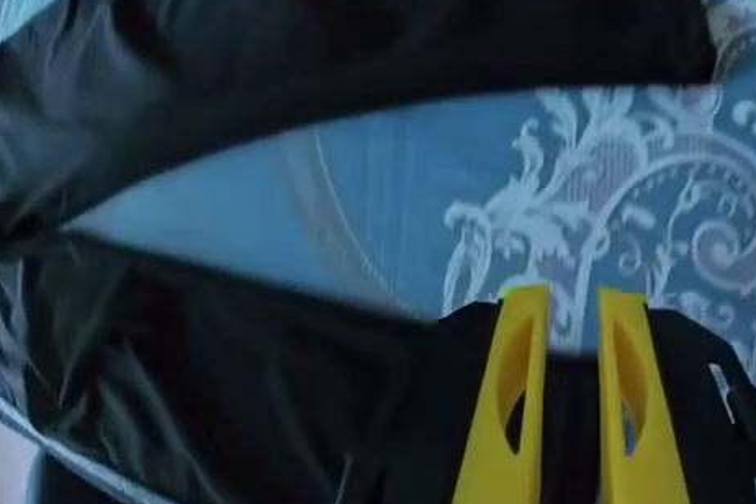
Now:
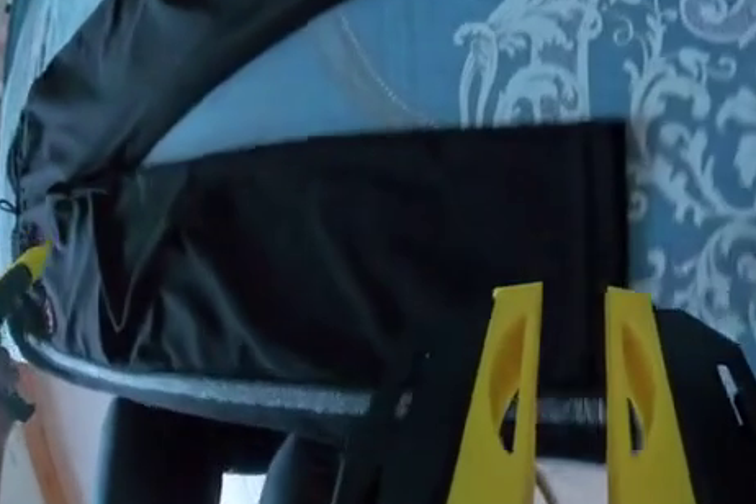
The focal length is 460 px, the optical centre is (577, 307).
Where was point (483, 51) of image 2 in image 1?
[476, 244]
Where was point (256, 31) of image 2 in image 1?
[217, 120]
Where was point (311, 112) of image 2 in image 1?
[274, 249]
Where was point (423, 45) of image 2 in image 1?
[408, 213]
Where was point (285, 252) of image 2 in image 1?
[240, 400]
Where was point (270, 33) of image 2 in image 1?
[233, 130]
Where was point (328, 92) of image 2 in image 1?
[294, 233]
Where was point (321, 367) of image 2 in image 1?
out of view
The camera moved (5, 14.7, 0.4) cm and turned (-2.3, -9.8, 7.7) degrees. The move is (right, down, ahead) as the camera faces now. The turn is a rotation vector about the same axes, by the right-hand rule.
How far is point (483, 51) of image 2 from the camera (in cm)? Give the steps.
In image 1: (476, 244)
Lens distortion: too large to triangulate
Depth ≈ 32.2 cm
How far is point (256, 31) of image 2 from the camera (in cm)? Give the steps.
In image 1: (217, 120)
Lens distortion: too large to triangulate
Depth ≈ 36.0 cm
